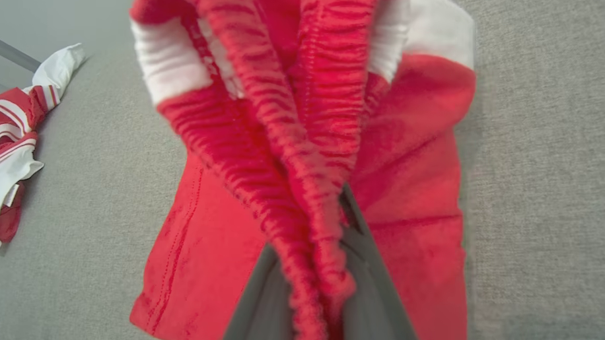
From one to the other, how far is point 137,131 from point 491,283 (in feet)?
1.013

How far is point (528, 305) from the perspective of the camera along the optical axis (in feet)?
0.443

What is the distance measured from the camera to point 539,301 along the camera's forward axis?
0.439 ft

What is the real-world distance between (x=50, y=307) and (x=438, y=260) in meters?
0.336

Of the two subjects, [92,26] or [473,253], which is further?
[92,26]

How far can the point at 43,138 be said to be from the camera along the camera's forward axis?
0.429 m

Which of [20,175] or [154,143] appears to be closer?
[154,143]

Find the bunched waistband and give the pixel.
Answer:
[293,141]

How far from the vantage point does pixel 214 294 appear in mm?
190

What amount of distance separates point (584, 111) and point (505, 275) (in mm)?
86

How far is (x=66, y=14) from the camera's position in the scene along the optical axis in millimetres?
758

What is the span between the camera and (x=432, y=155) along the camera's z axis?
15.0 cm

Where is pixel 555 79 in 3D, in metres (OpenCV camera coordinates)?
(0.127, -0.045, 0.156)

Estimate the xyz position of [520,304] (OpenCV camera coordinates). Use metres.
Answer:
(0.092, 0.057, 0.136)

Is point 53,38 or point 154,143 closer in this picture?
point 154,143

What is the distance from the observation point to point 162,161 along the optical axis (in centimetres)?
27.6

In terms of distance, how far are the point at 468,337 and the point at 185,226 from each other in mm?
172

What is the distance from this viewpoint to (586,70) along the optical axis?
15.1cm
